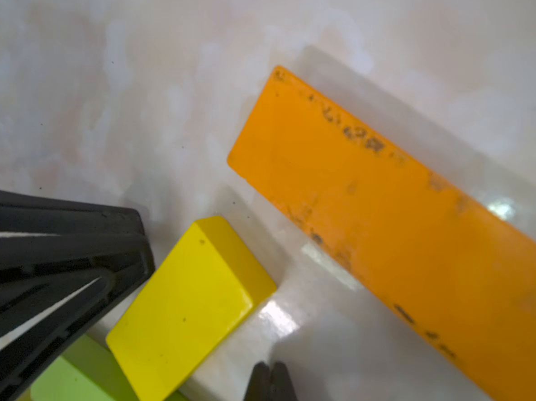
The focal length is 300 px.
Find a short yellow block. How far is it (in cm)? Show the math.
Pixel: (188, 309)
Endpoints: (150, 279), (217, 346)
Span in pixels = √((217 − 150)² + (346 − 279)²) = 95 px
Physical span ≈ 3.0 cm
Distance from the camera = focal length × physical span ÷ span in pixels = 300 × 3.0 ÷ 95 = 9.5 cm
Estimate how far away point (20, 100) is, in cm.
14.9
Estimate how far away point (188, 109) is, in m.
0.11
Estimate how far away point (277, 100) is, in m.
0.08
